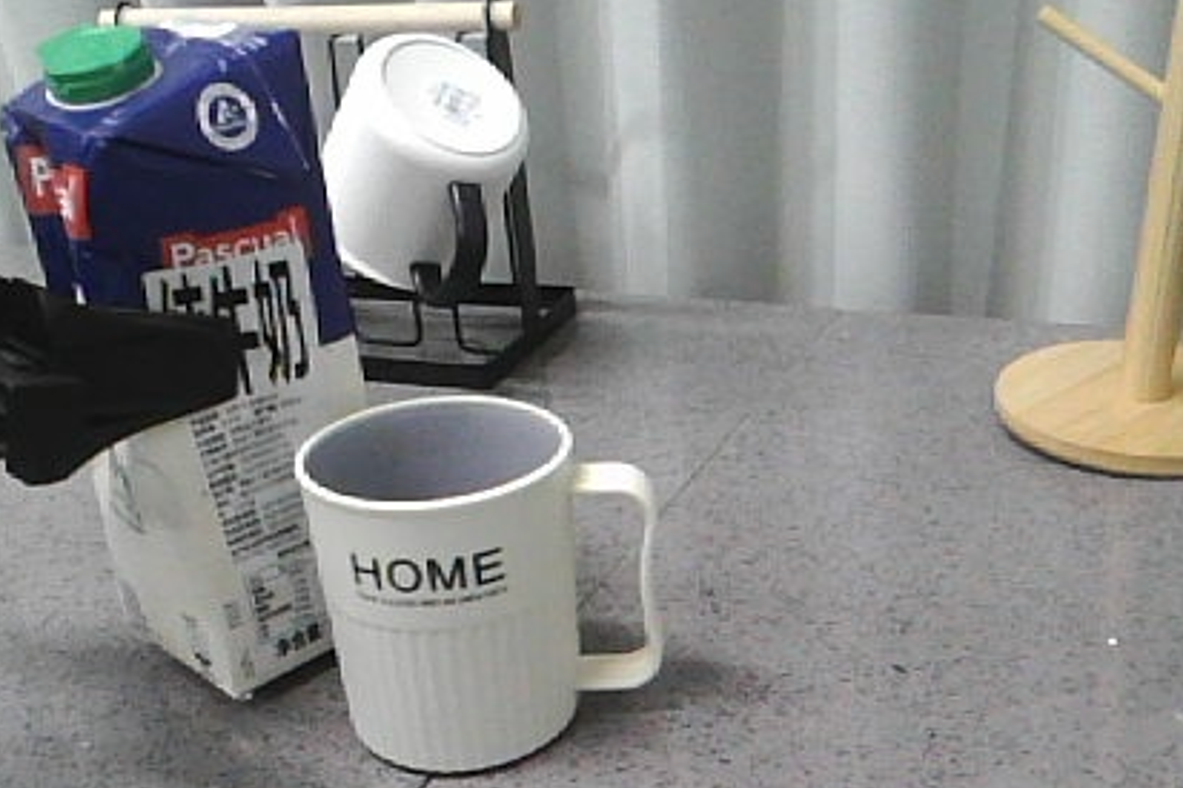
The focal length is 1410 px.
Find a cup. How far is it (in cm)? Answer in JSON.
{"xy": [402, 528], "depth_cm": 39.2}
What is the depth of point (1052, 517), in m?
0.570
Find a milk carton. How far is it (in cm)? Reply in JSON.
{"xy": [158, 144], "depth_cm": 38.8}
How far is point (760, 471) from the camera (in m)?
0.623
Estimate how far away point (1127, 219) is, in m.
0.754
